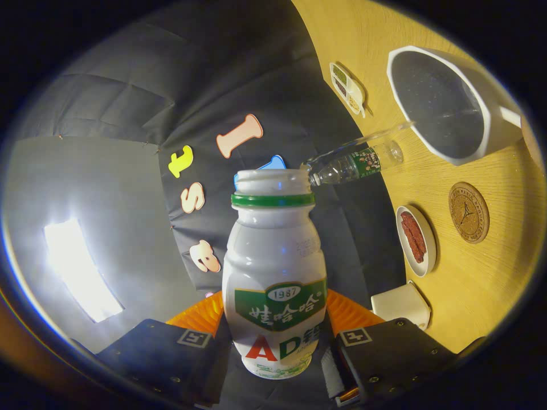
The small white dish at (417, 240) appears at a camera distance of 284 millimetres.
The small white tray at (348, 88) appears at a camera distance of 348 millimetres.
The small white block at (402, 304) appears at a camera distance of 317 millimetres.
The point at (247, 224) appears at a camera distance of 80 millimetres.
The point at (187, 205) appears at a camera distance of 1062 millimetres.
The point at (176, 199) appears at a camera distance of 1095 millimetres.
